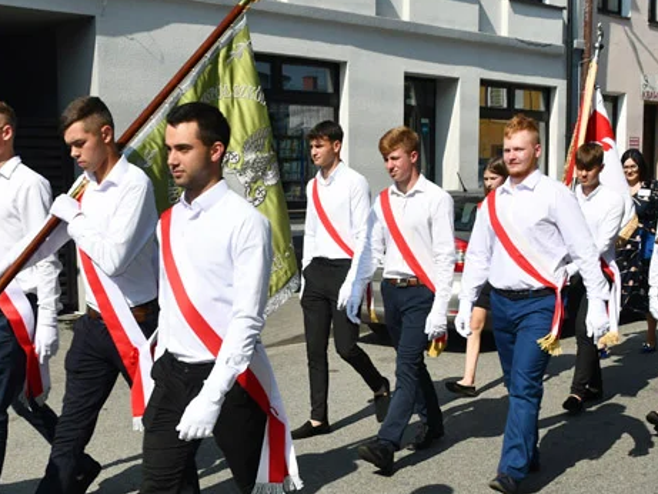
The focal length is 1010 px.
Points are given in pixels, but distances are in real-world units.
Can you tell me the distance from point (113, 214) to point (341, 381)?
169 inches

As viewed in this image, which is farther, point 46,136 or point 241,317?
point 46,136

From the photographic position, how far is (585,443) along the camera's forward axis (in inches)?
248

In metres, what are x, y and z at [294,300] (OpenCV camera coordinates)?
(-0.43, 0.69, 13.05)

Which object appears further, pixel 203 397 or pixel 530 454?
pixel 530 454

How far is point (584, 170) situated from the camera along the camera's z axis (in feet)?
24.6

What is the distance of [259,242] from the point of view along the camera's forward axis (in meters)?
3.59

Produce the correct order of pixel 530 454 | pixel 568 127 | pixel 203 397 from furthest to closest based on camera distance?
pixel 568 127 > pixel 530 454 > pixel 203 397

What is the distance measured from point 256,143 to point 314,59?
9.00 metres

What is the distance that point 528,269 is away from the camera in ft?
17.3

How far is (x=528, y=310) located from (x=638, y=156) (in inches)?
168

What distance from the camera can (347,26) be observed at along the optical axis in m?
14.3

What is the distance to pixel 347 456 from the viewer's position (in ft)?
19.9

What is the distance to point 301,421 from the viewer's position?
6941mm

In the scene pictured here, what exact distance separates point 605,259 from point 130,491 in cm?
394

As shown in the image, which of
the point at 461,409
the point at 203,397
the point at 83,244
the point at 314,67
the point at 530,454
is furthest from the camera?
the point at 314,67

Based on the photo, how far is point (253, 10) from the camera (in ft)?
43.2

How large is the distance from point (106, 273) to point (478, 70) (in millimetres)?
13016

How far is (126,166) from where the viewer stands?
436 centimetres

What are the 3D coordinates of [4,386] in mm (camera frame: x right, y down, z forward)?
(-1457, 631, 4693)

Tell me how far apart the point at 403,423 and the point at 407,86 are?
10.7 m

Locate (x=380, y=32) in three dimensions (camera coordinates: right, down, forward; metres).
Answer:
(0.75, -3.11, 14.79)

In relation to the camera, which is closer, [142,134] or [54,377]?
[142,134]
